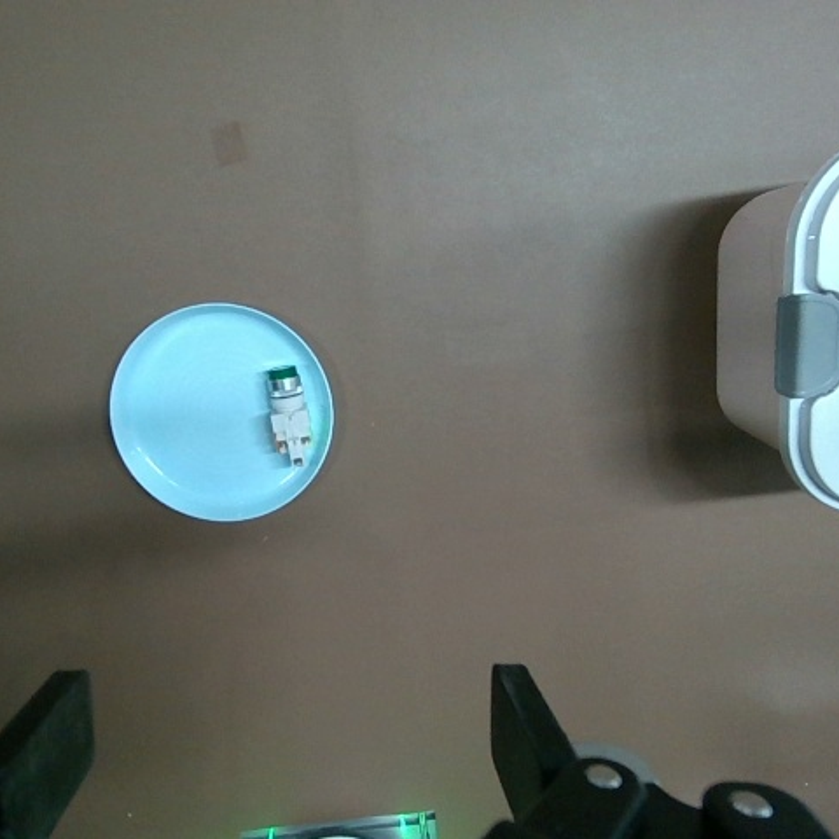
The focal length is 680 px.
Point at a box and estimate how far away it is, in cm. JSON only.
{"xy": [818, 348], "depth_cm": 41.1}
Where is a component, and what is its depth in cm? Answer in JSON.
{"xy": [284, 415], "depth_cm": 54.1}
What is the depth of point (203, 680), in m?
0.635
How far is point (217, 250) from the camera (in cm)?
54.5
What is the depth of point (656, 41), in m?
0.510
